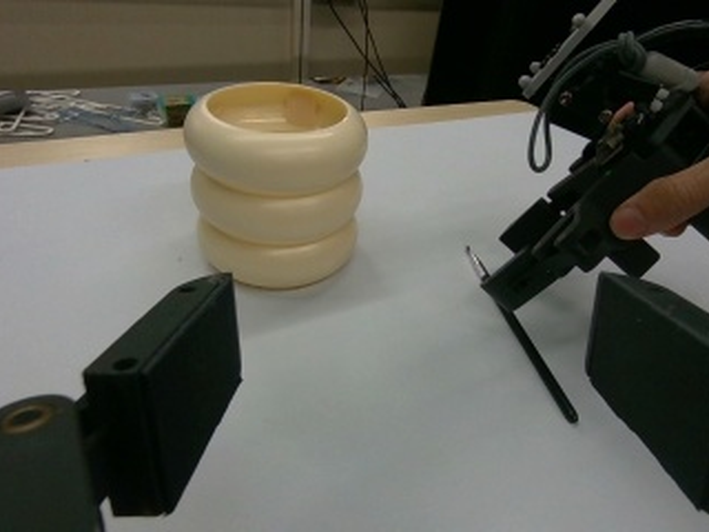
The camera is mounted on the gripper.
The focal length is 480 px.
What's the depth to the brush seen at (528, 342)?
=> Approx. 27.6 centimeters
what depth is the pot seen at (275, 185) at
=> Approx. 24.9 centimeters
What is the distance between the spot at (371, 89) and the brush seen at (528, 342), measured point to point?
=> Approx. 179.8 centimeters
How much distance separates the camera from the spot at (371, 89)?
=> Approx. 191.2 centimeters
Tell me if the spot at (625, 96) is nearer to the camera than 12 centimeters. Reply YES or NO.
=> NO
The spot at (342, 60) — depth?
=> Approx. 170.6 centimeters
